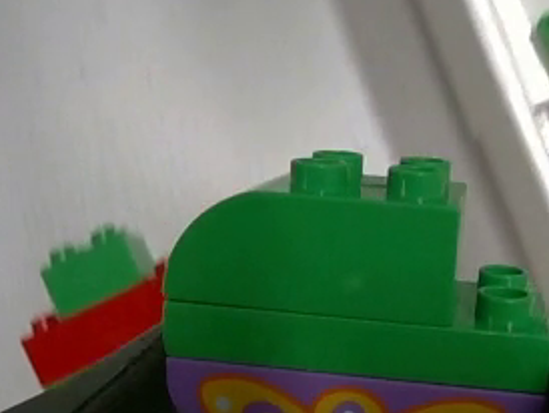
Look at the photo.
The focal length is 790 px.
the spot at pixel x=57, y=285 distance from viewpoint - 288 millimetres
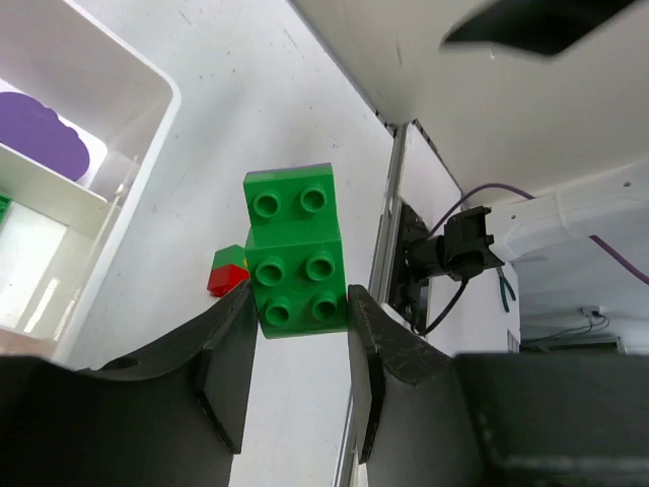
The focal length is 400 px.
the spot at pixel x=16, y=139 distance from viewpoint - 240 millimetres
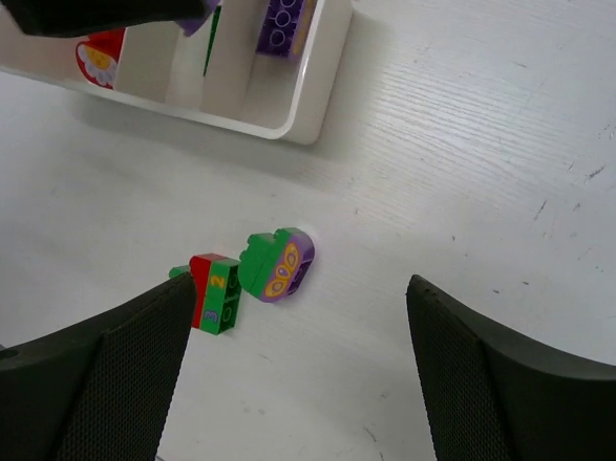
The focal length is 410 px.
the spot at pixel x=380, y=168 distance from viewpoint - 343 millimetres
